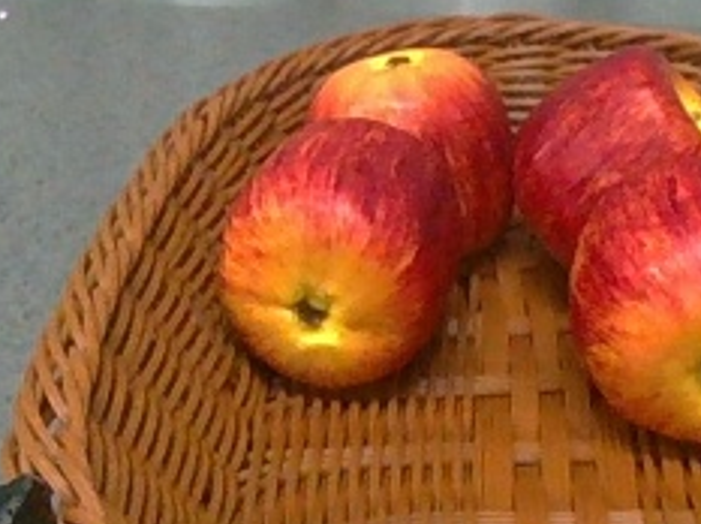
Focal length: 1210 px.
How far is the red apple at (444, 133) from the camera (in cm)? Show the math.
Real span ≈ 6.2 cm
Edges: (360, 62), (511, 191)
Apparent span = √((511 - 360)² + (191 - 62)²) = 199 px
Depth = focal length · real span / apparent span = 1210 · 6.2 / 199 = 37.7 cm
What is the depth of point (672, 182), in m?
0.303
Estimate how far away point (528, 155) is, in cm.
36.2
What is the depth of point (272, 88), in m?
0.397
